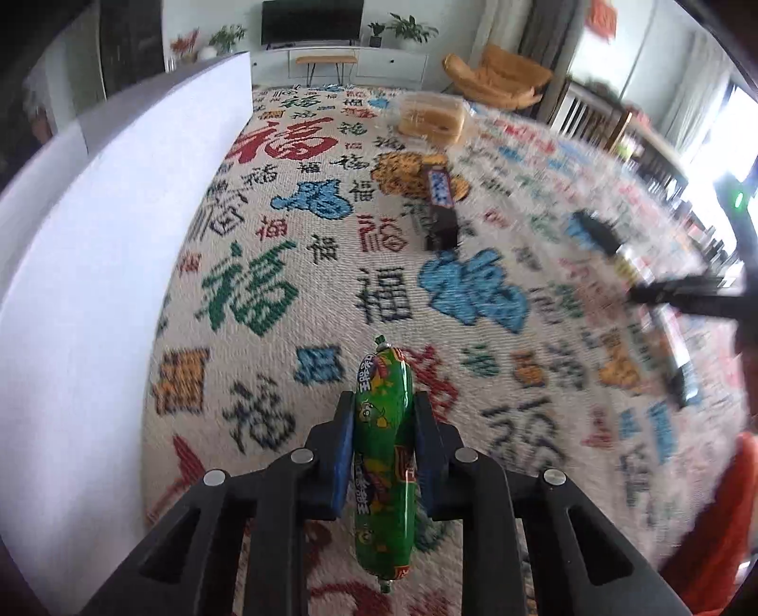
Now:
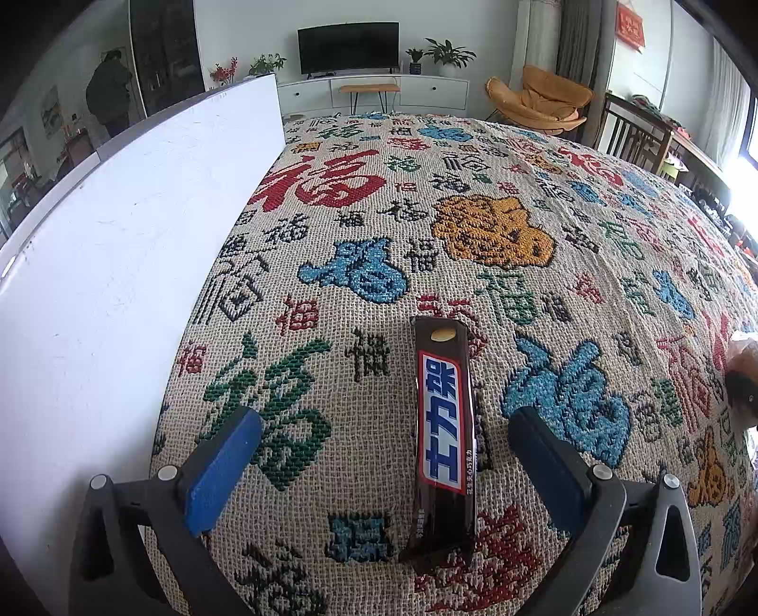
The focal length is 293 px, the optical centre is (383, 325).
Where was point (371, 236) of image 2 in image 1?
[325, 178]
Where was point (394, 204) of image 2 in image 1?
[344, 157]
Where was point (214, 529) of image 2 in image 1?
[207, 375]
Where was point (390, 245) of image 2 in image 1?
[339, 184]
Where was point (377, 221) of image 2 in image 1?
[330, 169]
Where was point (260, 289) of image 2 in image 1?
[242, 214]
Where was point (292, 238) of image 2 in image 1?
[264, 181]
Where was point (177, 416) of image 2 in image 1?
[179, 303]
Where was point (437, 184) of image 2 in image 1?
[379, 143]
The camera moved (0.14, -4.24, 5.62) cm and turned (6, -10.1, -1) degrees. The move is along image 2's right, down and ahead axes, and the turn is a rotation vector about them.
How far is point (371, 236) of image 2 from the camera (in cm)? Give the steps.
In image 1: (325, 178)
Lens distortion: too large to triangulate
Estimated depth ≈ 17.8 cm
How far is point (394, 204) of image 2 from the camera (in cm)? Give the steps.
In image 1: (344, 157)
Lens distortion: too large to triangulate
Estimated depth ≈ 20.1 cm
